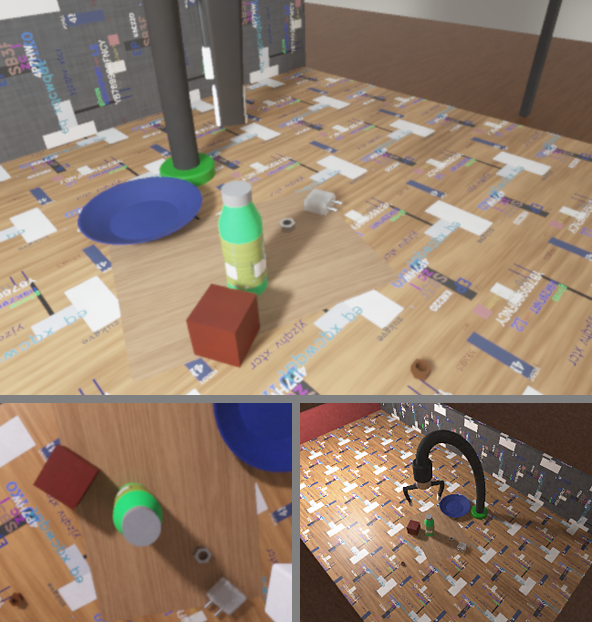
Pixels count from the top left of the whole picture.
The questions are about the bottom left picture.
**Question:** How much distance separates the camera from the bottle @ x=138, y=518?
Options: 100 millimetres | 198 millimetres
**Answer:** 198 millimetres

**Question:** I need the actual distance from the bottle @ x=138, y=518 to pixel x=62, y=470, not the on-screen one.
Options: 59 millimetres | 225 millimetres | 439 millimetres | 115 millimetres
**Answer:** 115 millimetres

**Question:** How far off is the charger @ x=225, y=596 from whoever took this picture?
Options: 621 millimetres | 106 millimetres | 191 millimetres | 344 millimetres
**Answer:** 344 millimetres

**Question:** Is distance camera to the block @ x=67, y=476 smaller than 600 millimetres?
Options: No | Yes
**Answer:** Yes

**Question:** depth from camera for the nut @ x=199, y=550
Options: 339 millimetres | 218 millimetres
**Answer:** 339 millimetres

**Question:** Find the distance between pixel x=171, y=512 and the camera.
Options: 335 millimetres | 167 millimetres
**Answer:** 335 millimetres

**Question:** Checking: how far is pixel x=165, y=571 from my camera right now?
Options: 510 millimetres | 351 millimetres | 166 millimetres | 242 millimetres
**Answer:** 351 millimetres

